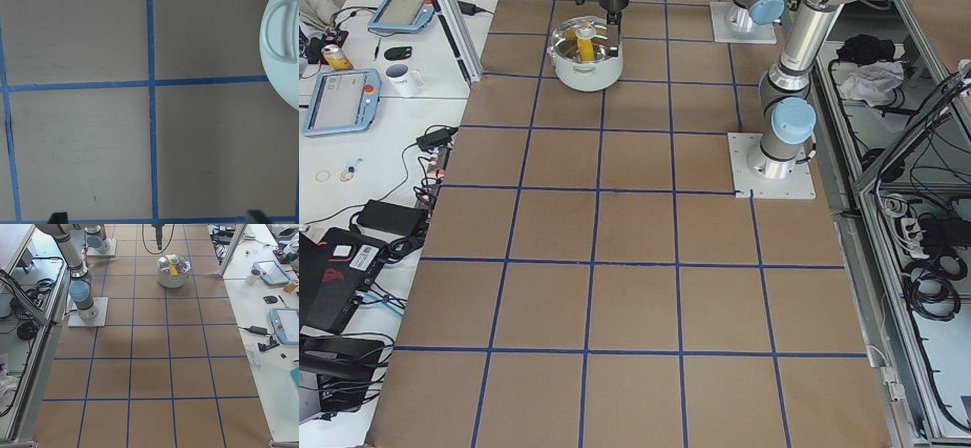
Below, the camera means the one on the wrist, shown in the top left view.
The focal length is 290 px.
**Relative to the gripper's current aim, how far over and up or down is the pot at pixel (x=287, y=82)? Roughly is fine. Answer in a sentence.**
Pointing the fingers straight at the pot at pixel (x=287, y=82) calls for a shift of 19 cm to the right and 8 cm up.

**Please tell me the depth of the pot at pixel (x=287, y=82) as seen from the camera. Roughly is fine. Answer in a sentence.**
The pot at pixel (x=287, y=82) has a depth from the camera of 37 cm.

